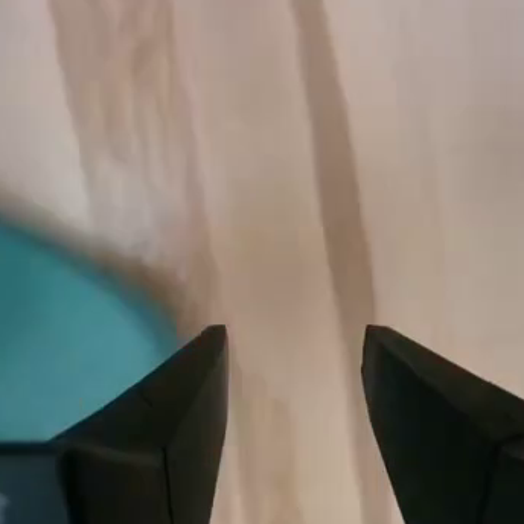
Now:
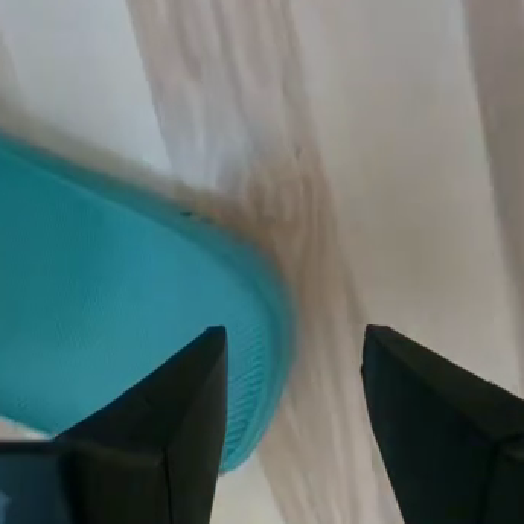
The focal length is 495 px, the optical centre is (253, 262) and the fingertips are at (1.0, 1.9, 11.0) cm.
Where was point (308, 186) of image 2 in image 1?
[199, 260]
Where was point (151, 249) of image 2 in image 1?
[72, 300]
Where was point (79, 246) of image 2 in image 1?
[13, 293]
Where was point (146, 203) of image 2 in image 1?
[72, 260]
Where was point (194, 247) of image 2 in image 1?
[108, 298]
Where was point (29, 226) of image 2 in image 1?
out of view
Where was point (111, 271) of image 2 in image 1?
[38, 316]
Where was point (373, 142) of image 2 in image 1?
[248, 231]
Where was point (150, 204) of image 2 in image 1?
[75, 261]
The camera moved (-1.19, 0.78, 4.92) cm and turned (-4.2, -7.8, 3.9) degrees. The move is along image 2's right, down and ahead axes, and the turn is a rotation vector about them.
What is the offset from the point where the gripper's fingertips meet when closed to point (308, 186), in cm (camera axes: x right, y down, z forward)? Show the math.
Match in image 1: (199, 260)
Lens distortion: small
Without the rotation = (199, 260) rotated by (4.2, 7.8, -3.9) degrees = (265, 225)
Shift in x = 265 - 308 = -43 px
Pixels from centre = 265 - 253 = 12 px
Depth = (focal length × move right - pixels from centre × move ahead) / shift = (495 × (-1.19) - 12 × 4.92) / (-43) = (-589.05 - 59.04) / (-43) = -648.09 / (-43) = 15.1 cm
Right of the camera = (x - centre x) × depth / focal length = (308 - 253) × 15.1 / 495 = 1.7 cm
Down from the camera = (y - centre y) × depth / focal length = (186 - 262) × 15.1 / 495 = -2.3 cm
From the fingertips = (right, down, depth) - fingertips = (1.7, -2.3, 15.1) - (1.0, 1.9, 11.0) = (0.7, -4.2, 4.1) cm
Is that point where the fingertips would close? no
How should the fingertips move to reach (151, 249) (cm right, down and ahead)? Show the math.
Match in image 1: (72, 300)
Lens distortion: small
Without the rotation = (72, 300) rotated by (4.2, 7.8, -3.9) degrees = (147, 272)
Shift in y = 272 - 249 = 23 px
Pixels from centre = 272 - 262 = 10 px
Depth = (focal length × move down - pixels from centre × move ahead) / shift = (495 × 0.78 - 10 × 4.92) / 23 = (386.1 - 49.2) / 23 = 336.9 / 23 = 14.6 cm
Right of the camera = (x - centre x) × depth / focal length = (151 - 253) × 14.6 / 495 = -3.0 cm
Down from the camera = (y - centre y) × depth / focal length = (249 - 262) × 14.6 / 495 = -0.4 cm
From the fingertips = (right, down, depth) - fingertips = (-3.0, -0.4, 14.6) - (1.0, 1.9, 11.0) = (-4.0, -2.3, 3.6) cm
Is that point where the fingertips would close? no
